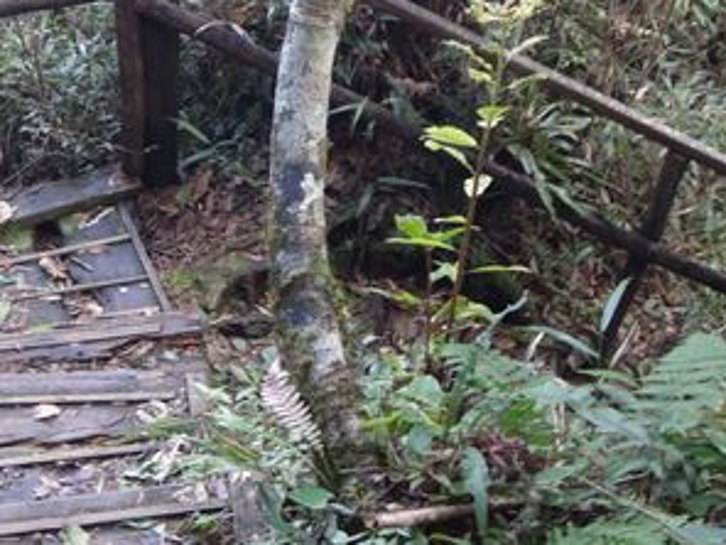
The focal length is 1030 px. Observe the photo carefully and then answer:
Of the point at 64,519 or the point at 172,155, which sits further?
the point at 172,155

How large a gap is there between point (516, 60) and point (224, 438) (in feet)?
5.17

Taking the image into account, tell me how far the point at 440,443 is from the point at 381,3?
1779 mm

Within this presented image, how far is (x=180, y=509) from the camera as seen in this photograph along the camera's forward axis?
2767 mm

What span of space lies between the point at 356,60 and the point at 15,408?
199 cm

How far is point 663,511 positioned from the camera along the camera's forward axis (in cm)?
224

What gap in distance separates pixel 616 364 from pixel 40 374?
2036 millimetres

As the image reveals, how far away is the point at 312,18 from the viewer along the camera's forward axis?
3.04 meters

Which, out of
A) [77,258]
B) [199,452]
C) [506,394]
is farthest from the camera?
[77,258]

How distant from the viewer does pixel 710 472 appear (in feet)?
7.52

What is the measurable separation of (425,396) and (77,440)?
119 centimetres

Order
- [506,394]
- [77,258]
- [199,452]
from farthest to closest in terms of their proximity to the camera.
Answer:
[77,258] → [199,452] → [506,394]

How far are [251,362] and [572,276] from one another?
1.44 metres

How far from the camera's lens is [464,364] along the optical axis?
2516 mm

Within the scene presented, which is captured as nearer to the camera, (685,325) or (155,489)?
(155,489)

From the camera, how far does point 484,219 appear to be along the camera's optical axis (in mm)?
4279

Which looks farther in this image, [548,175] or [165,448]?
[548,175]

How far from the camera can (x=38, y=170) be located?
15.8ft

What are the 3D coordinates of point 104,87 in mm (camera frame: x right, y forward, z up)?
(-1244, 4863, 896)

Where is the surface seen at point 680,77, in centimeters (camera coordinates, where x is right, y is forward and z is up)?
(134, 472, 84)

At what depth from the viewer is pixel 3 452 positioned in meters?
3.02

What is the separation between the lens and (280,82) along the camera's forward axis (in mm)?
3009

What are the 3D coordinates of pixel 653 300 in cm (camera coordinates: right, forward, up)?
(114, 439, -11)
